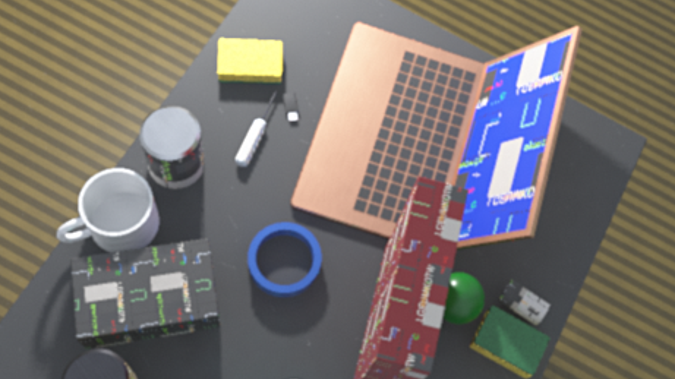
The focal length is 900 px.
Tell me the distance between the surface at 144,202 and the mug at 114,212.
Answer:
3.9 centimeters
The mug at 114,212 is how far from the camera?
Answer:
120.6 centimeters
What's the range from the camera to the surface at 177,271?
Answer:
112.3 centimeters
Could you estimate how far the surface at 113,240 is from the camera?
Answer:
113.6 centimeters
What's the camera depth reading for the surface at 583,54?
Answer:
208.4 centimeters
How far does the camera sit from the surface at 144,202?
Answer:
121.4 centimeters
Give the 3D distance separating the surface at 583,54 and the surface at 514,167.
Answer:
104.8 centimeters
